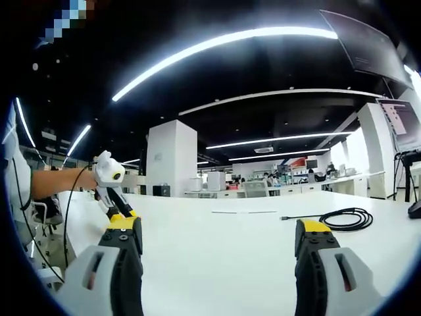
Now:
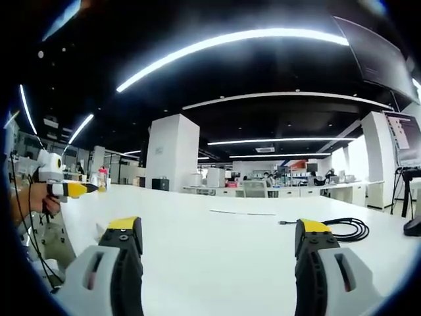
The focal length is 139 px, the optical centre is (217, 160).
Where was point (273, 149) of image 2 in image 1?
[271, 149]
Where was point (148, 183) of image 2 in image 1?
[150, 190]
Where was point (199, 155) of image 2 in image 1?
[198, 160]
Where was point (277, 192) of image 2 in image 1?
[278, 191]
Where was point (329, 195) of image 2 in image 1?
[331, 190]
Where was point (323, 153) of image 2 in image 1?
[322, 149]
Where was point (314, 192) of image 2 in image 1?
[315, 188]
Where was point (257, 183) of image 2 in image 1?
[258, 183]
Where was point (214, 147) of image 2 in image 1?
[213, 151]
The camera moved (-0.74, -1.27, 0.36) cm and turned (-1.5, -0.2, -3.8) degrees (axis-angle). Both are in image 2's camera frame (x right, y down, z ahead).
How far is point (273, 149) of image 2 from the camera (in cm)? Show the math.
Match in image 1: (271, 149)
Lens distortion: small
Without the rotation = (271, 149) rotated by (1.5, 0.2, 3.8) degrees = (272, 149)
Parallax in x = 272 - 273 = -1 px, too small to triangulate
Estimated depth: about 545.2 cm
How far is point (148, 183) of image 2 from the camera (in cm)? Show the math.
Match in image 1: (150, 190)
Lens distortion: too large to triangulate
Estimated depth: about 336.1 cm
